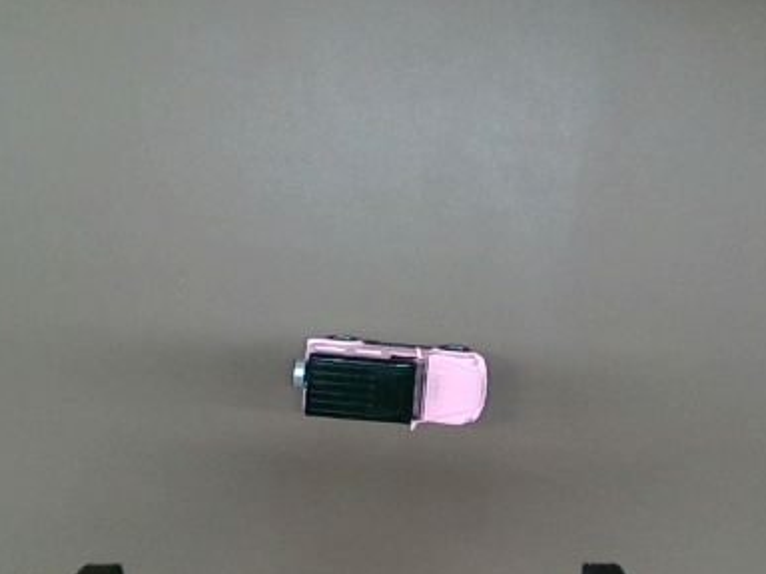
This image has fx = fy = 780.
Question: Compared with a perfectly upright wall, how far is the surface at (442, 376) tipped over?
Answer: approx. 75 deg

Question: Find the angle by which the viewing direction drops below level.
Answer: approx. 85 deg

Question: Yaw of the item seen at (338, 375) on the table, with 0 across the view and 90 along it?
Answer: approx. 4 deg

